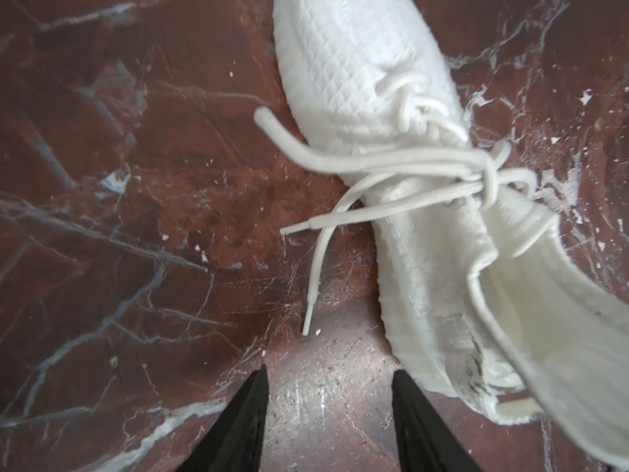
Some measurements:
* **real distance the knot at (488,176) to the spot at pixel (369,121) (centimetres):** 5
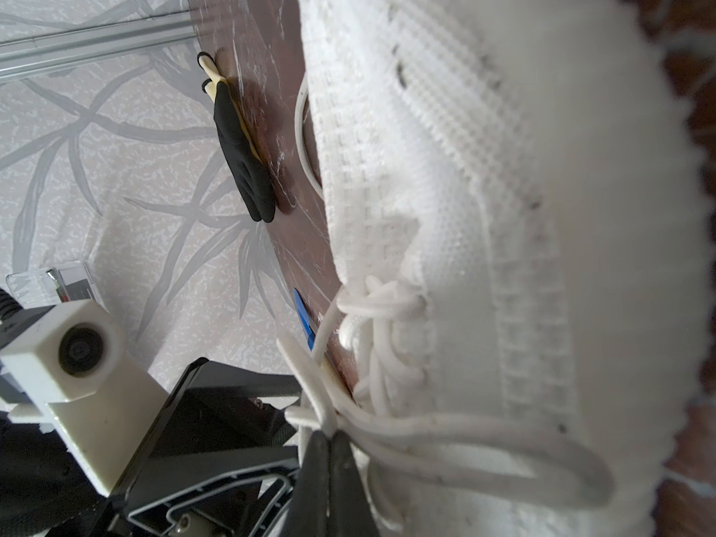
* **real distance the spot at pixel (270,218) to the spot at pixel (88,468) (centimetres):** 30
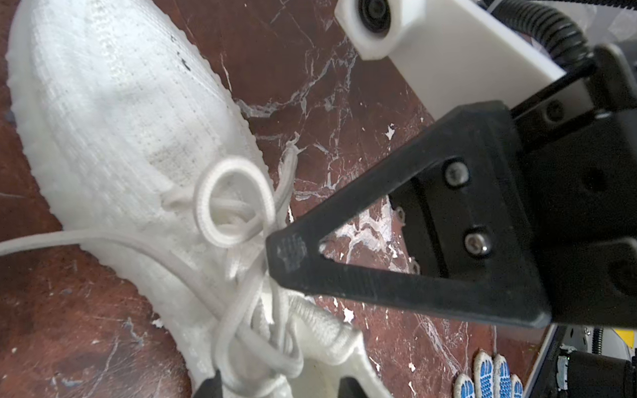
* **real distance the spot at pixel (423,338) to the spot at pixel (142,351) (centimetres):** 22
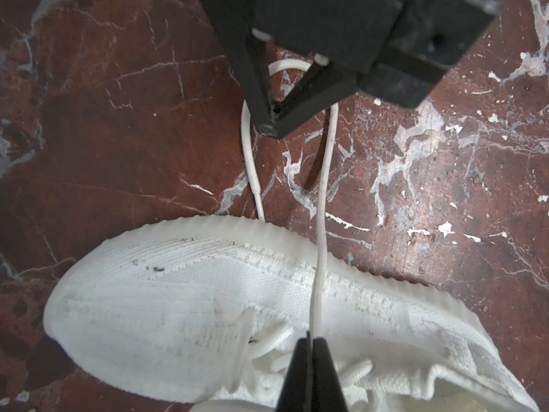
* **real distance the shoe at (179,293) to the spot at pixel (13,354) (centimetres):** 11
